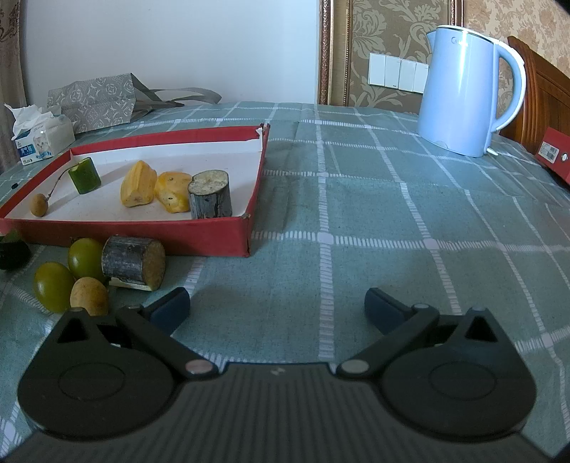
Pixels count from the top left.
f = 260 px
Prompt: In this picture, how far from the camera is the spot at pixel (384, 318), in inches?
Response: Roughly 4.3 inches

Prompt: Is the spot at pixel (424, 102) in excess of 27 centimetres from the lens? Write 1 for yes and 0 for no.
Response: 1

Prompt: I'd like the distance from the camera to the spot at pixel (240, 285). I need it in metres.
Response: Roughly 0.167 metres

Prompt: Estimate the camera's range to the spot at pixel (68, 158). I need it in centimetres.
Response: Roughly 31.5 centimetres

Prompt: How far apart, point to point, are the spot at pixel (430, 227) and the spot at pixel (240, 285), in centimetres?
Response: Roughly 17.4 centimetres

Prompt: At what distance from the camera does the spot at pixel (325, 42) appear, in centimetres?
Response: Roughly 54.3 centimetres

